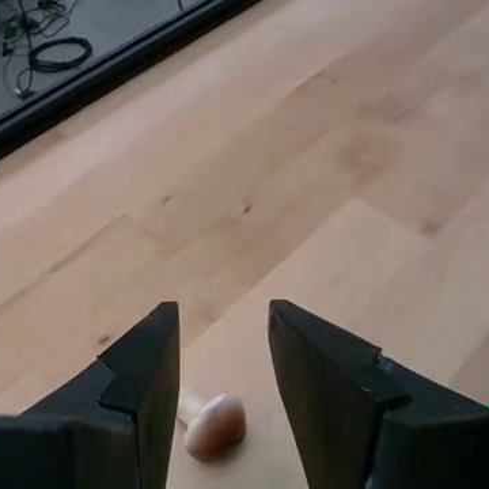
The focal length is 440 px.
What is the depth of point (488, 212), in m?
0.24
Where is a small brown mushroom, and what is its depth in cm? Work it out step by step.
Position in the image: (212, 421)
Endpoints: (211, 398), (211, 461)
Size in pixels = 461 − 398 = 63 px
Actual size ≈ 2.5 cm
Depth = focal length × actual size / size in pixels = 440 × 2.5 / 63 = 17.5 cm
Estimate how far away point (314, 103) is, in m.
0.31
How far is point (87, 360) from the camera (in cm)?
22.3
